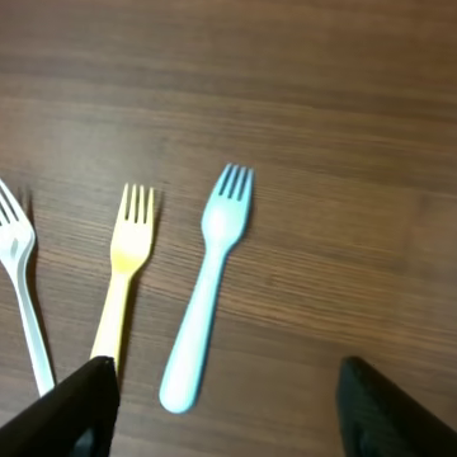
The estimated depth of the white fork at pixel <12, 227> from the camera is 27 centimetres.
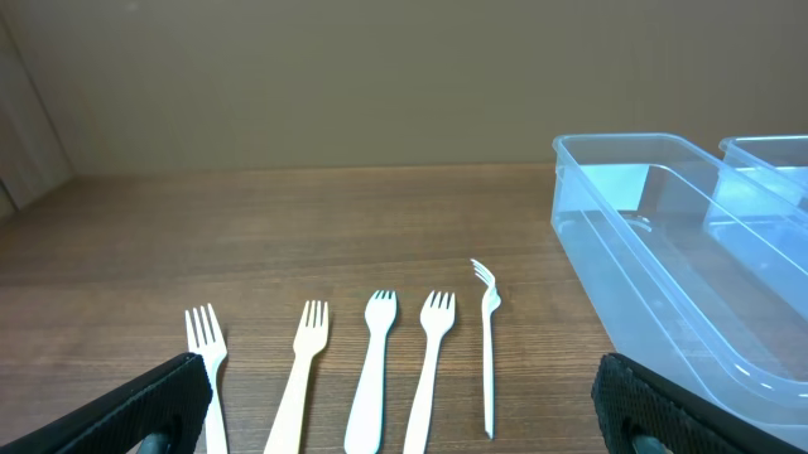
The estimated depth of the white fork at pixel <206, 344> from the camera is 33 centimetres.
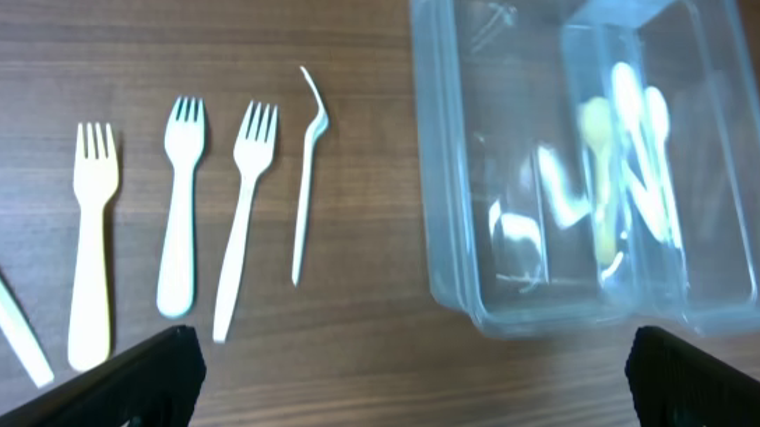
The estimated depth of the white fork at pixel <254, 145> from the camera is 34 centimetres.
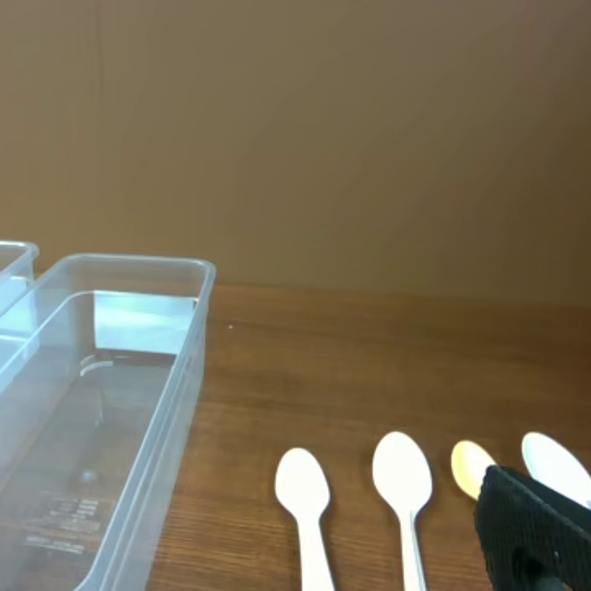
The estimated depth of the white spoon at pixel <399, 462> from the camera is 35 centimetres.
